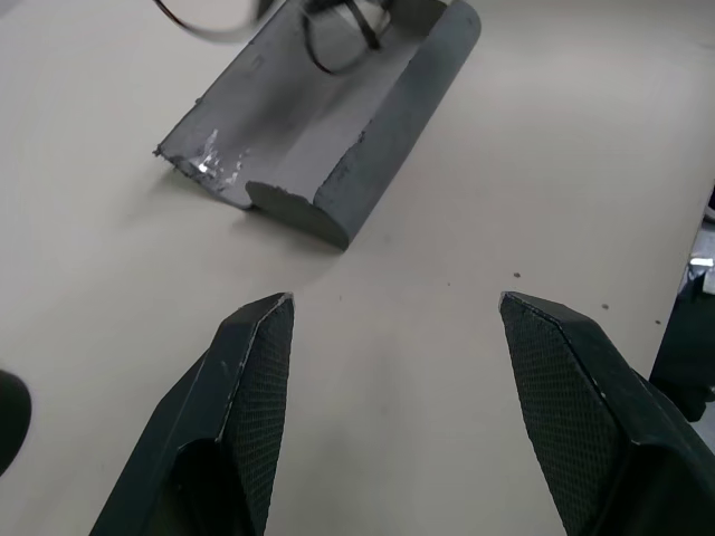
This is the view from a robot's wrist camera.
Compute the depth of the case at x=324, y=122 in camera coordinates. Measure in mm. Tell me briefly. Along the camera's viewing axis, the case at x=324, y=122 is 251 mm out.
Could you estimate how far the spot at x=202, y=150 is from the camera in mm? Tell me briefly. From the viewpoint of this photo, the spot at x=202, y=150 is 243 mm away.
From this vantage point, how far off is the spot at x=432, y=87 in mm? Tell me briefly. In this image, the depth of the spot at x=432, y=87 is roughly 230 mm.
